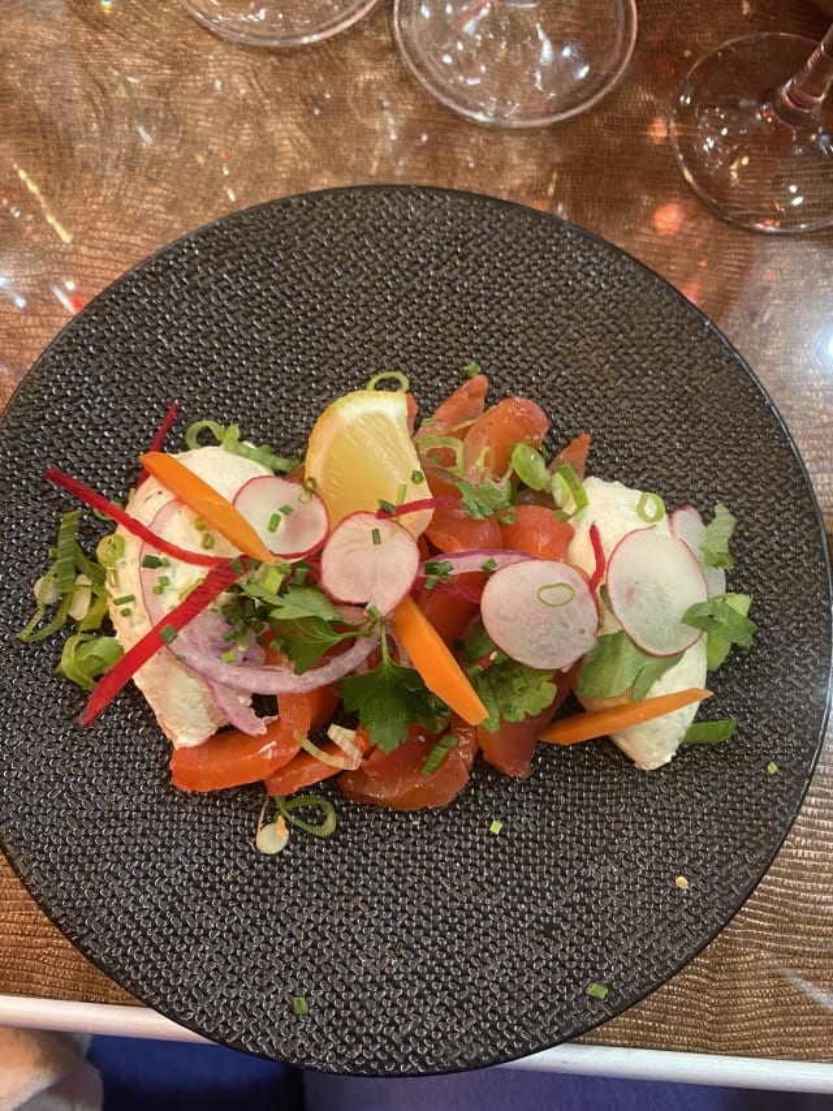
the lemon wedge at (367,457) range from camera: 38 centimeters
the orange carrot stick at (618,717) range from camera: 38 centimeters
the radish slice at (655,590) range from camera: 38 centimeters
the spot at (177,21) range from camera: 50 centimeters
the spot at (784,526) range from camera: 41 centimeters
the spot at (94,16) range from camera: 51 centimeters
